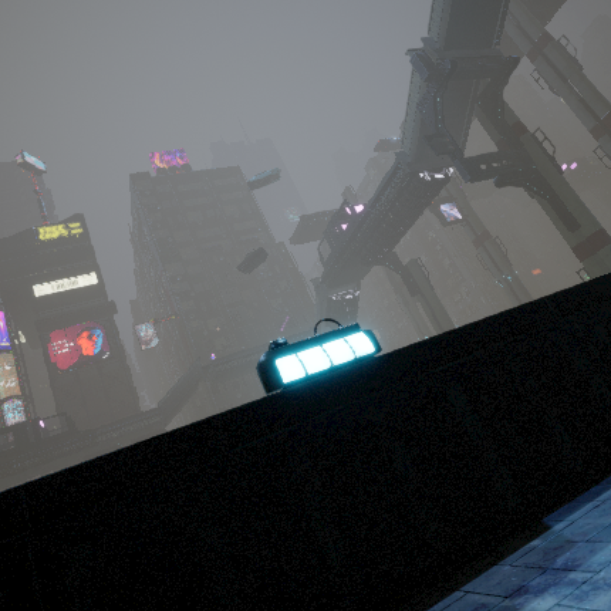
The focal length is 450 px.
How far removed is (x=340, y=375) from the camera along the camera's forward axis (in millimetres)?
4595

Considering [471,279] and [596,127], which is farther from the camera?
[471,279]

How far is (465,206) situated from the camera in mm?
50510

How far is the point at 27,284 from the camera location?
55.8 m

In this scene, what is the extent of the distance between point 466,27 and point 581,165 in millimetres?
64893

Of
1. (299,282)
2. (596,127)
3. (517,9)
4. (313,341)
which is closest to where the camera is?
(313,341)

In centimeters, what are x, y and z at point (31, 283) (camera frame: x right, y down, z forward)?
(-3459, -276, 5568)

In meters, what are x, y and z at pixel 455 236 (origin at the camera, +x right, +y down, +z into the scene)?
(25.99, -12.00, 81.02)

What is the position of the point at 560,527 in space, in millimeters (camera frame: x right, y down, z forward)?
(2152, 1888, 3954)

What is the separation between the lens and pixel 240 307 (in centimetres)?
6249

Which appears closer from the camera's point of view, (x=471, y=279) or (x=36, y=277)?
(x=36, y=277)

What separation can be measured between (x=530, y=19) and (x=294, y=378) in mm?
47143

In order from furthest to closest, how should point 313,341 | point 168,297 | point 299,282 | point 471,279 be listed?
point 471,279, point 299,282, point 168,297, point 313,341

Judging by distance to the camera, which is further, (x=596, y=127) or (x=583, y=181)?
(x=583, y=181)

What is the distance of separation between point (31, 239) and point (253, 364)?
115ft

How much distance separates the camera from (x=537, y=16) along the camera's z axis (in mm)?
41944

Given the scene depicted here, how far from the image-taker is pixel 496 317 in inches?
219

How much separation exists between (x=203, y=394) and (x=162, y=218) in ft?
86.2

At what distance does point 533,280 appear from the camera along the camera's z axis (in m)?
81.8

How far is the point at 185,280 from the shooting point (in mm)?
61695

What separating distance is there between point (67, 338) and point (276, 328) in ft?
86.9

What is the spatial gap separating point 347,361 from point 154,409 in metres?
43.4

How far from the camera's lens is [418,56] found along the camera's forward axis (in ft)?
93.5
